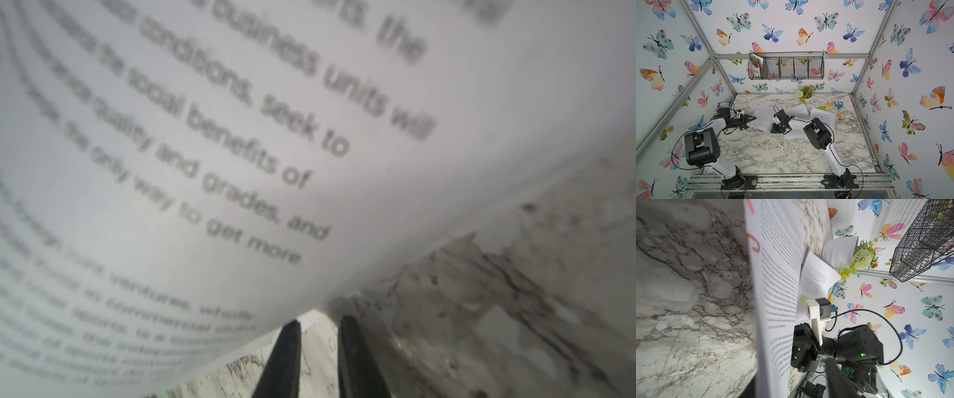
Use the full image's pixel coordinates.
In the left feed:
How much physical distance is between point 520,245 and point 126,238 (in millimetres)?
85

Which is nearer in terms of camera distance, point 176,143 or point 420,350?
point 176,143

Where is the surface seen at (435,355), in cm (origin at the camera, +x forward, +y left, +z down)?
(8.1, -3.4, 4.2)

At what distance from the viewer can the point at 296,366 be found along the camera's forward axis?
85mm

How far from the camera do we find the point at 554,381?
64mm

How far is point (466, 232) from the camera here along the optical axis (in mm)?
71

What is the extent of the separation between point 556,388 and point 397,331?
3.8cm

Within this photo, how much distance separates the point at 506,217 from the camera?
0.213 ft

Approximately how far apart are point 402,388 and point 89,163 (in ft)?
0.33

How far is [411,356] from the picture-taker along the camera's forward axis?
3.39 inches

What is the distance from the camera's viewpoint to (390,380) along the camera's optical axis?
0.304 ft

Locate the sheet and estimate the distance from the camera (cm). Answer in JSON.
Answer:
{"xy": [177, 111], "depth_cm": 4.5}

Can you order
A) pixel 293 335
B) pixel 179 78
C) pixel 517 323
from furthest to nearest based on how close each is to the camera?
pixel 293 335 > pixel 517 323 > pixel 179 78

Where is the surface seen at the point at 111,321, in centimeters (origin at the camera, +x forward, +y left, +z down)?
(6.1, 4.7, 2.6)

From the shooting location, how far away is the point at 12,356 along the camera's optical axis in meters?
0.06

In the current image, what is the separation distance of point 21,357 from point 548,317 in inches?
4.77

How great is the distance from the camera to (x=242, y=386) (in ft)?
0.52

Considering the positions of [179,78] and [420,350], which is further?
[420,350]
